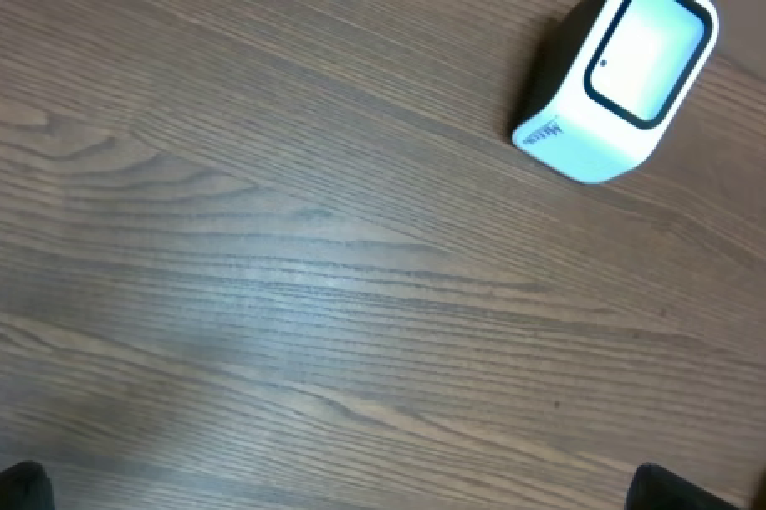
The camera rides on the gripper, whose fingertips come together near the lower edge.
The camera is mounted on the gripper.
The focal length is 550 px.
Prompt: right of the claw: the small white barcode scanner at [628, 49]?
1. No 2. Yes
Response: 2

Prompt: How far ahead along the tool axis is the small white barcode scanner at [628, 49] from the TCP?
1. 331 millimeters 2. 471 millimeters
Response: 1

